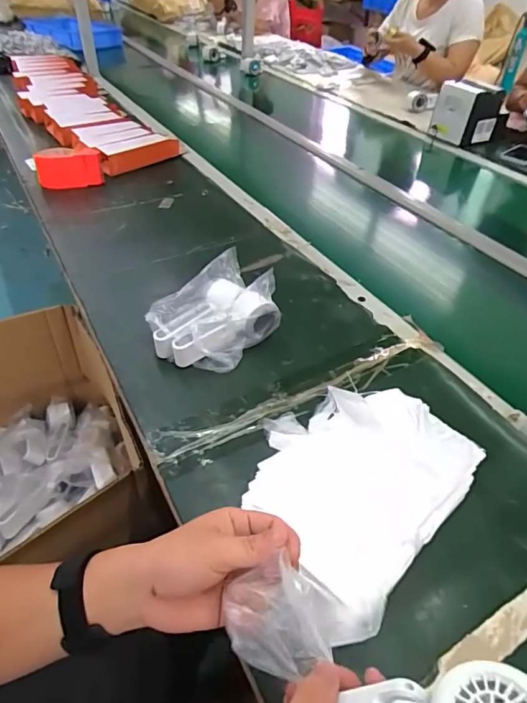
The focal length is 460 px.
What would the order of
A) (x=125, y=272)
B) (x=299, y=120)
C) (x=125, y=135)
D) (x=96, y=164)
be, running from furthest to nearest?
(x=299, y=120) > (x=125, y=135) > (x=96, y=164) > (x=125, y=272)

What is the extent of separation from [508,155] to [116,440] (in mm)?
1245

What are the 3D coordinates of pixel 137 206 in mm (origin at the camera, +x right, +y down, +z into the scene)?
(-277, -317, 988)

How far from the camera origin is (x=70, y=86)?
145.2 centimetres

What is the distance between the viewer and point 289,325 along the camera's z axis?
2.378 feet

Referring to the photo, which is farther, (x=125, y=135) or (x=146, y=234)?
(x=125, y=135)

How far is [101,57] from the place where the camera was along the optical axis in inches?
82.66

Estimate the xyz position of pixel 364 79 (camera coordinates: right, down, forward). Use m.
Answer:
(0.402, -1.090, 1.819)

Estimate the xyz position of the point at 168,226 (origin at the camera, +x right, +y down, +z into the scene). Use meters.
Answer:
(-0.200, -0.264, 0.957)

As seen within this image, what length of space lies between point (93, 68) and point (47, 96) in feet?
2.234

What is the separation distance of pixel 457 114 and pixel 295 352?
1.036m

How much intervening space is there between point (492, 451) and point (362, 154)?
5.167 feet

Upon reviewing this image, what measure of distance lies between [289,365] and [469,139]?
1062 millimetres

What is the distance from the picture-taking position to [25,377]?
0.965 meters

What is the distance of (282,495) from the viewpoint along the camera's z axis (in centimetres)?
49.0

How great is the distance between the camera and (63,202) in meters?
0.994

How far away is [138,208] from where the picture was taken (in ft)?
3.224

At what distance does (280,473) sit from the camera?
49.8 centimetres

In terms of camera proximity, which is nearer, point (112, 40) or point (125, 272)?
point (125, 272)

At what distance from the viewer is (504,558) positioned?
48.0 centimetres

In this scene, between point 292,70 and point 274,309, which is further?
point 292,70

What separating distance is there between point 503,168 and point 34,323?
124.2cm

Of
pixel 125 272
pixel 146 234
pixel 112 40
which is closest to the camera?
pixel 125 272
